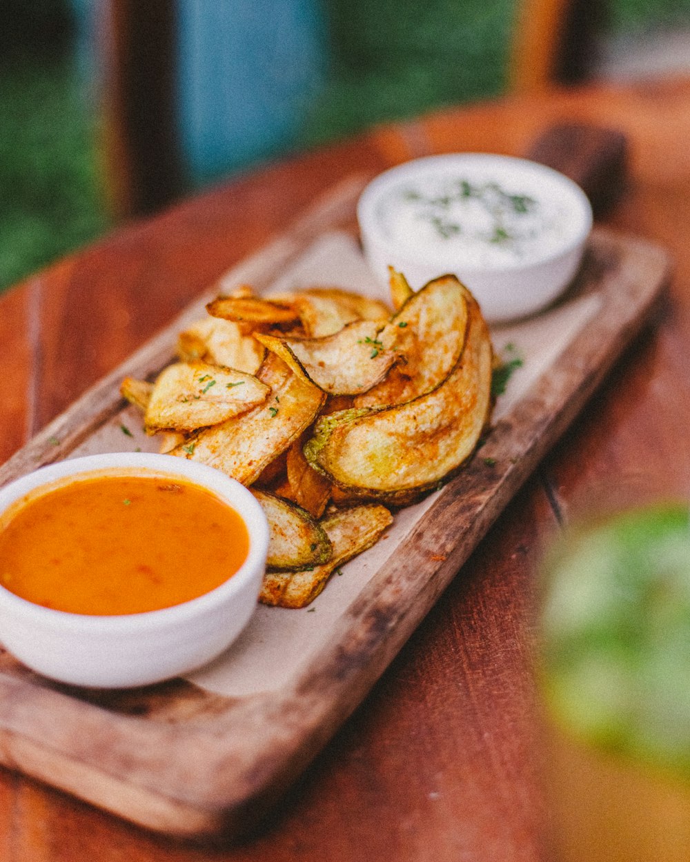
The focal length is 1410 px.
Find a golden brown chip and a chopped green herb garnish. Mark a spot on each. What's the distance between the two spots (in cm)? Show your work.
Golden brown chip: at (411, 430), depth ~ 42.9 cm
Chopped green herb garnish: at (506, 369), depth ~ 49.9 cm
Difference across the image ~ 4.2 cm
Depth difference = 49.9 - 42.9 = 7.0 cm
Straight-line distance = sqrt(difference across the image**2 + depth difference**2) = sqrt(4.2**2 + 7.0**2) = 8.2 cm
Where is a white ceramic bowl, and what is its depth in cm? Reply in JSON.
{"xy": [478, 228], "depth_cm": 54.3}
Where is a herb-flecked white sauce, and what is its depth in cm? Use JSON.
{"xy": [477, 218], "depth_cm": 54.9}
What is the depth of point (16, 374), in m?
0.514
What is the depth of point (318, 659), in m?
0.383
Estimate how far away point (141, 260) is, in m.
0.585
